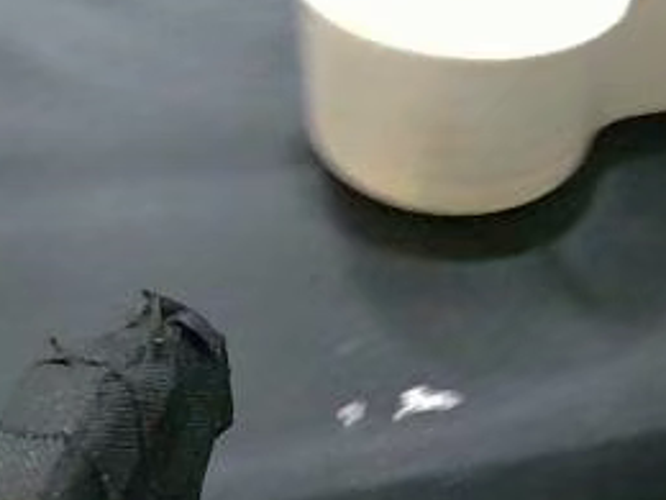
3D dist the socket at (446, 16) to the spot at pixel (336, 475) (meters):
0.089
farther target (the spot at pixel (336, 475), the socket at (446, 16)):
socket at (446, 16)
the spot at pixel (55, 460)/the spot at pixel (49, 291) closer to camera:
spot at pixel (55, 460)
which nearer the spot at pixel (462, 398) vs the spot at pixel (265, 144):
spot at pixel (462, 398)
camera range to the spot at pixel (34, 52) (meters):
0.232
